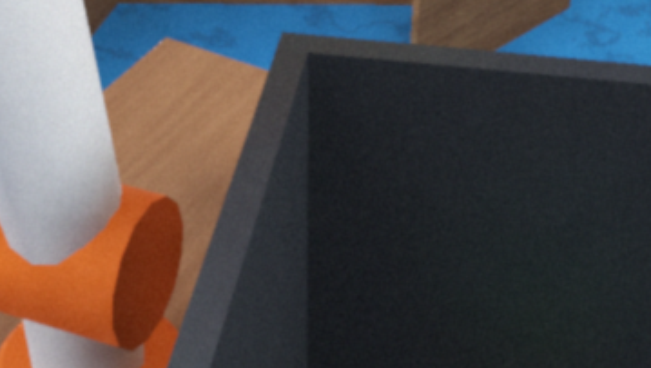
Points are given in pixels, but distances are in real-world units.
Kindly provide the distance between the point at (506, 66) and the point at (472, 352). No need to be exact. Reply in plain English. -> 0.13 metres
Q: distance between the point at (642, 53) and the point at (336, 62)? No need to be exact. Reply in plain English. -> I get 2.06 metres.
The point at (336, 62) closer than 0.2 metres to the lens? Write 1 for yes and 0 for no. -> 0
